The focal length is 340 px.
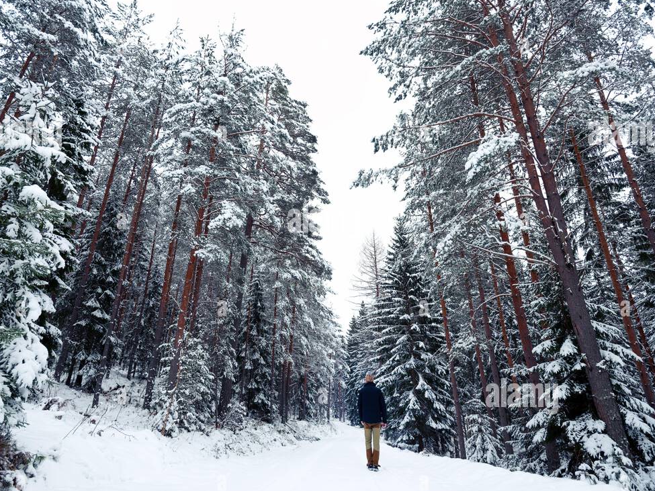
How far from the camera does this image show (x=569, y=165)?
12967mm

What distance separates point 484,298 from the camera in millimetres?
17254

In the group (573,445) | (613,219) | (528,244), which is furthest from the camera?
(613,219)

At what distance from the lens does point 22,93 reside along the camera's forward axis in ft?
19.7

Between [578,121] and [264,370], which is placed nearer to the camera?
[578,121]

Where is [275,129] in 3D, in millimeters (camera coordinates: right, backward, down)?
(-2482, -16125, -5514)

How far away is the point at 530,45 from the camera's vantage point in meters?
9.12

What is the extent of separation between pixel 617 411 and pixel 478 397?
1714cm

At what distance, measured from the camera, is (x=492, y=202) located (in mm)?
11353

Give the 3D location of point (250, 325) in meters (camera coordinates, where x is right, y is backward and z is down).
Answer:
(-5.57, -23.93, 5.79)

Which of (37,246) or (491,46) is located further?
(491,46)

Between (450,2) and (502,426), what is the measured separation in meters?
18.2

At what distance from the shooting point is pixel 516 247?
6867 mm

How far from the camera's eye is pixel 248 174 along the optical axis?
15.1 m

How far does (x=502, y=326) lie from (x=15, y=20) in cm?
2352

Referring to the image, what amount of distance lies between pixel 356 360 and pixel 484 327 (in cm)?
3637

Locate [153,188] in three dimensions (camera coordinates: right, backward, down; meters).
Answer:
(-13.09, -25.16, -4.24)

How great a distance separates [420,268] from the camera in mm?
21933

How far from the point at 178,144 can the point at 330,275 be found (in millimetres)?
10771

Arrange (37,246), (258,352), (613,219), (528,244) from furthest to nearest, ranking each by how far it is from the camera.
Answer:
(258,352), (613,219), (528,244), (37,246)

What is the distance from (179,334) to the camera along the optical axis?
11919 mm

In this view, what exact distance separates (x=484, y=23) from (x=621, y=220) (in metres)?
13.2

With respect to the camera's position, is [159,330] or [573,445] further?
[159,330]
